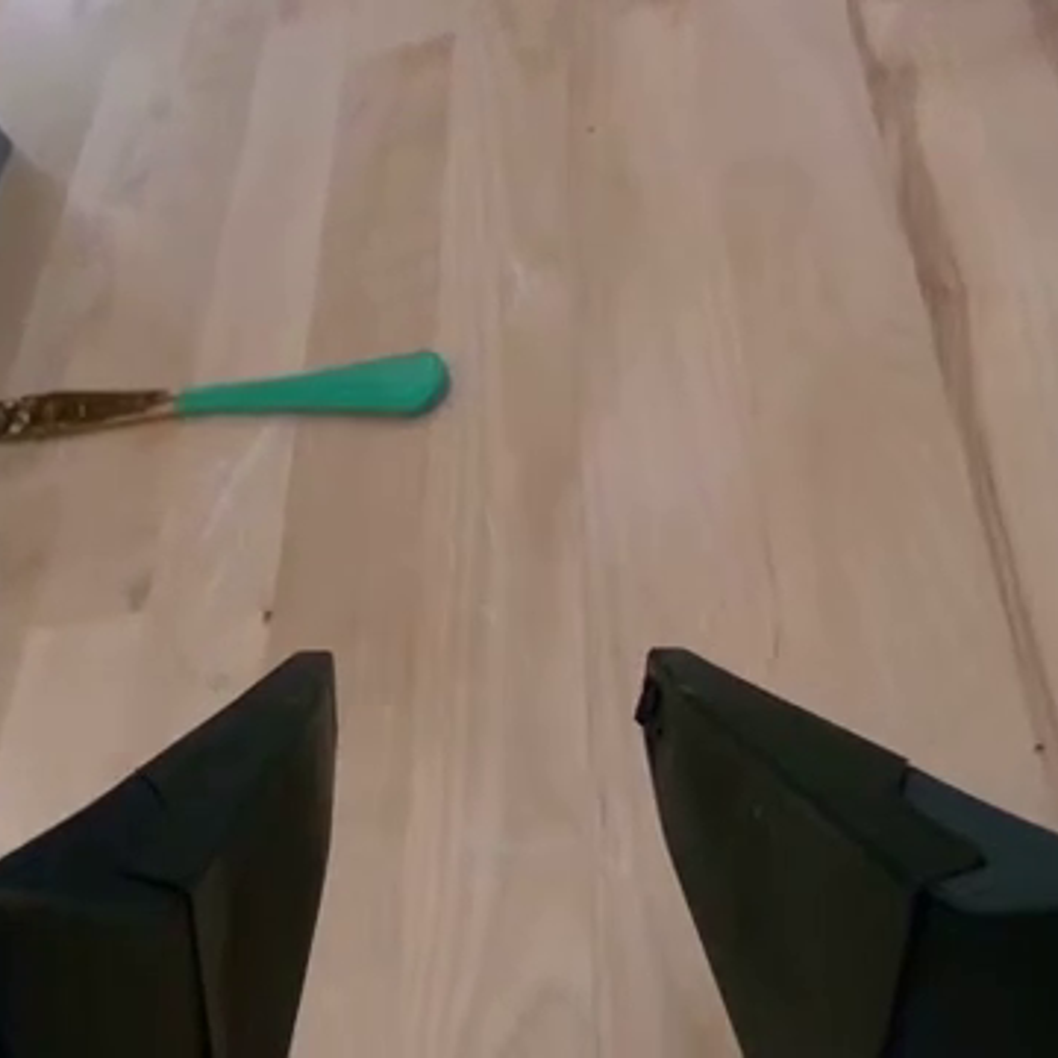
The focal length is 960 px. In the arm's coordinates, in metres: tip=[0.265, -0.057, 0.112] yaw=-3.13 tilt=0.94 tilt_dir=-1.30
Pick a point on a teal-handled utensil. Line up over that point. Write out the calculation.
Teal-handled utensil: pixel (386, 386)
Where the gripper would land: (641, 905)
Offset right in the picture ≈ -0.058 m
Offset up in the picture ≈ 0.160 m
Picture right, in the arm's axes = (cos(yaw), sin(yaw)) = (cos(-3.13), sin(-3.13)) = (-1.000, -0.012)
Picture up, in the arm's axes = (-sin(yaw), cos(yaw)) = (0.012, -1.000)
Move = offset right × picture right + offset up × picture up = -0.058 × (-1.000, -0.012) + 0.160 × (0.012, -1.000) = (0.060, -0.159) m
New position = tip + move = (0.265, -0.057) + (0.060, -0.159) = (0.325, -0.216) m
Length of the move = √(0.060² + (-0.159)²) = 0.170 m
Lined up before moving (within 0.02 m)? 0.170 ≥ 0.02, so no
